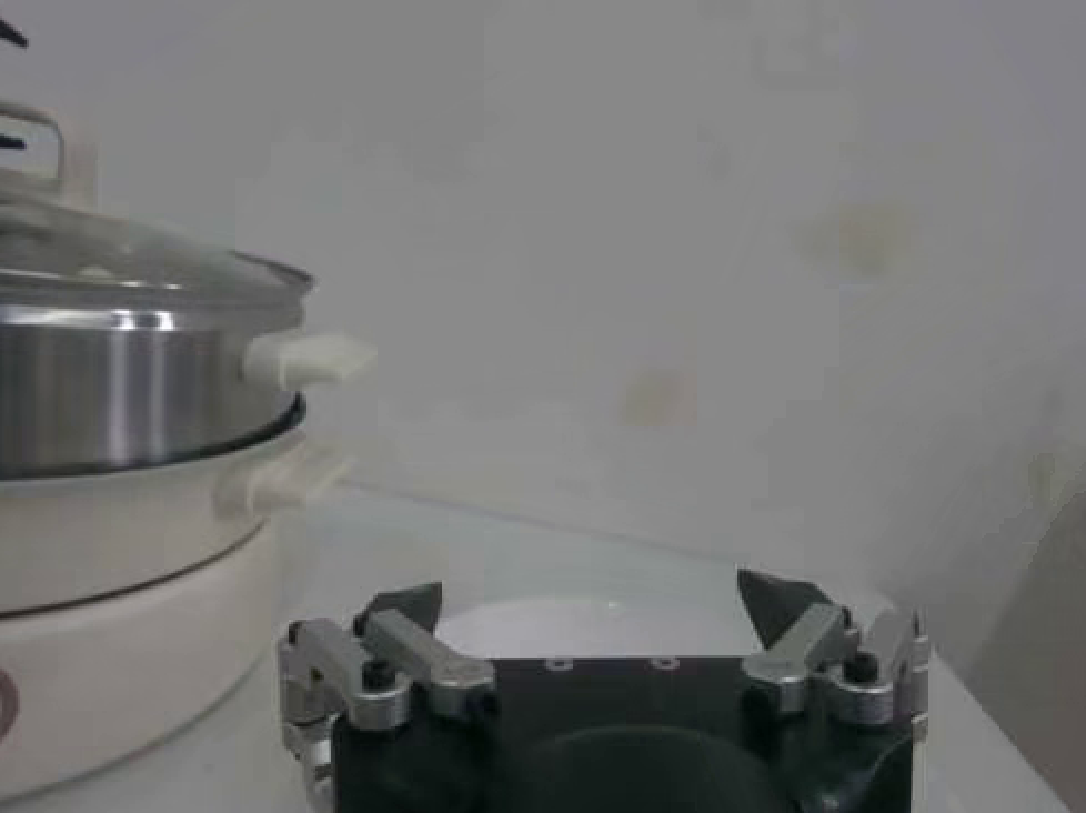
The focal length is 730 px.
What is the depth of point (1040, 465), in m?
0.677
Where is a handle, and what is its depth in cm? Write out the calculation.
Position in the image: (296, 358)
Opposite edges: (245, 360), (369, 360)
Size in the image = 369 − 245 = 124 px
Real size ≈ 5.7 cm
Distance = focal length × real size / size in the image = 730 × 5.7 / 124 = 33.6 cm
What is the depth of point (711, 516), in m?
0.706
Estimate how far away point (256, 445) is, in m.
0.341
